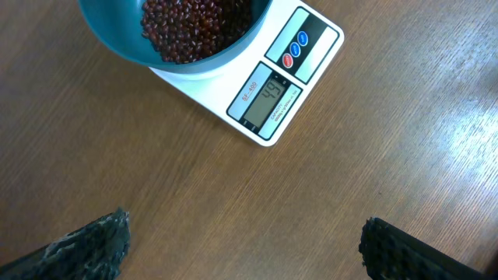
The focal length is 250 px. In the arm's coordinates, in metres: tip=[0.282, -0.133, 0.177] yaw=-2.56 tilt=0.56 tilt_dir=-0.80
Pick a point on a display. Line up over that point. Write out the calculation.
Display: at (268, 96)
Spot straight below the gripper: (268, 186)
Error right in the picture ~ 0.001 m
Error up in the picture ~ 0.096 m
Picture right, in the arm's axes = (cos(yaw), sin(yaw)) = (cos(-2.56), sin(-2.56)) = (-0.836, -0.549)
Picture up, in the arm's axes = (-sin(yaw), cos(yaw)) = (0.549, -0.836)
Move = error right * picture right + error up * picture up = 0.001 * (-0.836, -0.549) + 0.096 * (0.549, -0.836) = (0.052, -0.081) m
Target = tip + move = (0.282, -0.133) + (0.052, -0.081) = (0.334, -0.214) m
Distance to move = sqrt(0.052**2 + (-0.081)**2) = 0.096 m
Lined up already (within 0.02 m)? 0.096 >= 0.02, so no
